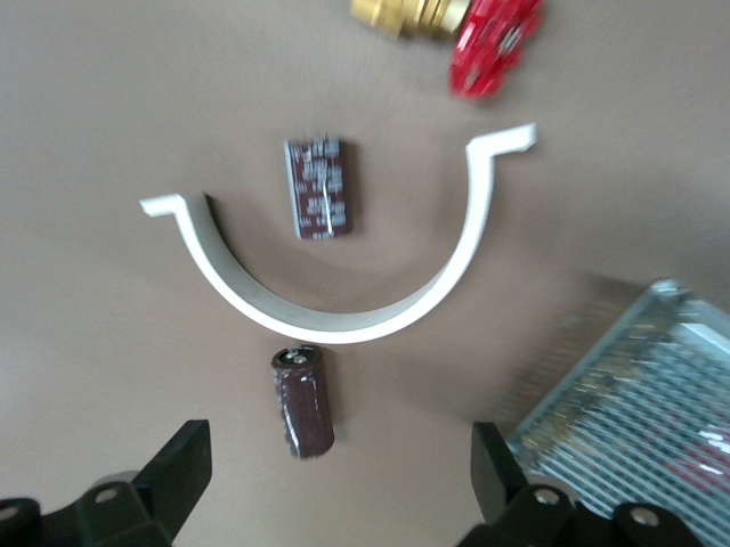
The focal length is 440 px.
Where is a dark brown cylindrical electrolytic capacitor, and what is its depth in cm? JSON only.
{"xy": [300, 381], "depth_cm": 25.1}
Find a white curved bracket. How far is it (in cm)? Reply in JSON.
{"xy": [302, 324], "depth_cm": 24.2}
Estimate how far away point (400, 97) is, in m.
0.209
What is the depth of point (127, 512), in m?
0.097
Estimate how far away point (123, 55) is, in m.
0.236
